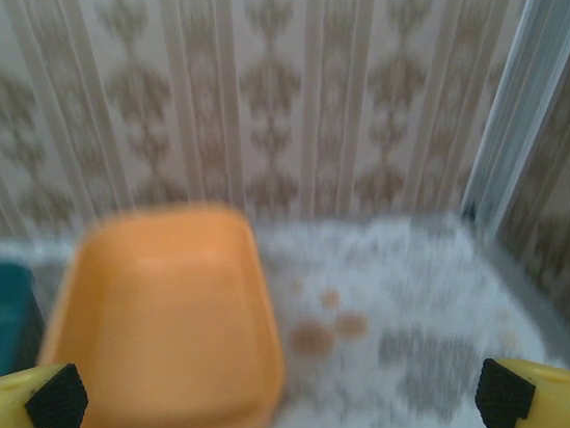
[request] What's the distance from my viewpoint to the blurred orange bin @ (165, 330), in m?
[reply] 0.368
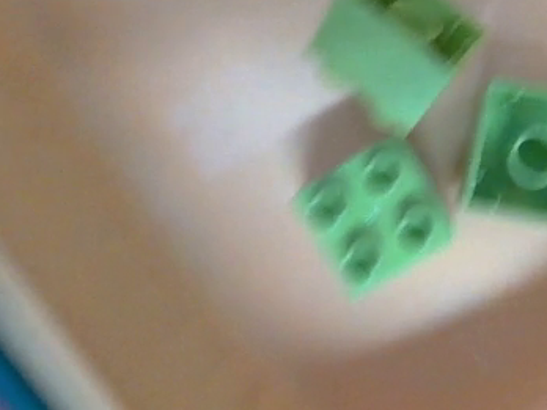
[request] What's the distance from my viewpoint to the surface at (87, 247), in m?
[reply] 0.157
